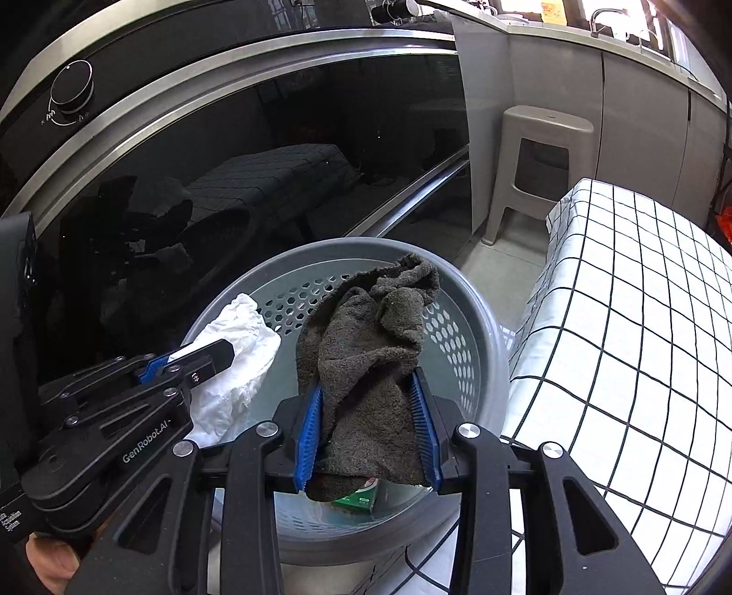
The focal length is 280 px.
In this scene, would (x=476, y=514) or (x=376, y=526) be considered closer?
(x=476, y=514)

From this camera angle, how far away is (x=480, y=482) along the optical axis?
54mm

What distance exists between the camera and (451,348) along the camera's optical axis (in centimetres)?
23.8

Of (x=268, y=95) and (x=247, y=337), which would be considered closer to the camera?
(x=247, y=337)

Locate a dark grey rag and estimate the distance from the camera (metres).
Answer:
(375, 348), 0.112 metres

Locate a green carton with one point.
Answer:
(359,497)

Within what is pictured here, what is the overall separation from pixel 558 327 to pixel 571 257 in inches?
3.76

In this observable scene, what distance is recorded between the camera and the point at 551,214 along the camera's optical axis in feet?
1.283

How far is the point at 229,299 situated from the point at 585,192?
47.8cm

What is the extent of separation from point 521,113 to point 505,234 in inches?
17.88

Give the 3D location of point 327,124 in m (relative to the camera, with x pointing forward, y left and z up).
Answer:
(0.291, 0.050, 0.233)

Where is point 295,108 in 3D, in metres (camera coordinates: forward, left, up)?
(0.250, 0.081, 0.231)

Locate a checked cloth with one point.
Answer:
[641,321]

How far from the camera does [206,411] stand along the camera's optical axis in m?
0.137

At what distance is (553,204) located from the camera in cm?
64.8

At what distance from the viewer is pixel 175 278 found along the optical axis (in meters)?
0.241

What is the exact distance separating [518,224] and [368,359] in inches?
41.92

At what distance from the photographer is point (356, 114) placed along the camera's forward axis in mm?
314

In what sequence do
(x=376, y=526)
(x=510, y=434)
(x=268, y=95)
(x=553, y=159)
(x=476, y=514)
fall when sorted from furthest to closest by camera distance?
(x=553, y=159)
(x=268, y=95)
(x=510, y=434)
(x=376, y=526)
(x=476, y=514)

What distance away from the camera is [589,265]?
0.205 metres
